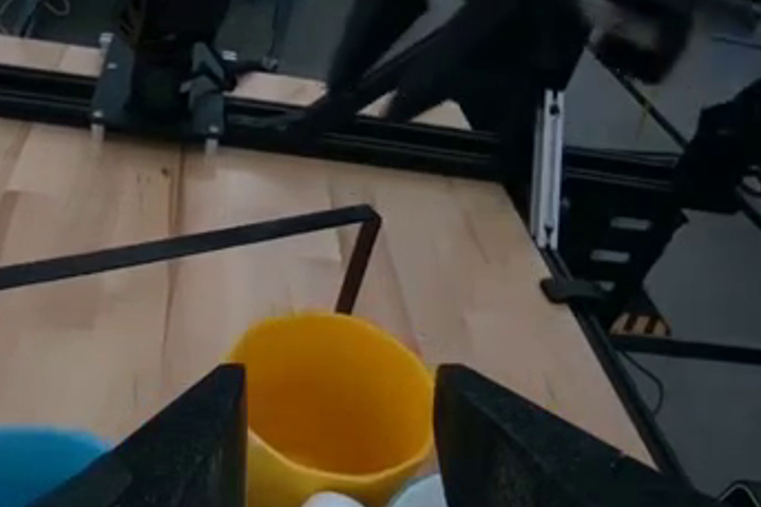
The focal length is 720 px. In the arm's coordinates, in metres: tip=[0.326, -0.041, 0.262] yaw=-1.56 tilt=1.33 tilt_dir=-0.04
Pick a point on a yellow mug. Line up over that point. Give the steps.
Yellow mug: at (339, 386)
Spot straight below the gripper: below the picture
Gap right in the picture ≈ 0.039 m
Gap up in the picture ≈ 0.163 m
Picture right, in the arm's axes = (cos(yaw), sin(yaw)) = (cos(-1.56), sin(-1.56)) = (0.011, -1.000)
Picture up, in the arm's axes = (-sin(yaw), cos(yaw)) = (1.000, 0.011)
Move = gap right × picture right + gap up × picture up = 0.039 × (0.011, -1.000) + 0.163 × (1.000, 0.011) = (0.163, -0.037) m
New position = tip + move = (0.326, -0.041) + (0.163, -0.037) = (0.489, -0.078) m
Distance to move = √(0.163² + (-0.037)²) = 0.167 m
Lined up before moving (within 0.02 m)? 0.167 ≥ 0.02, so no
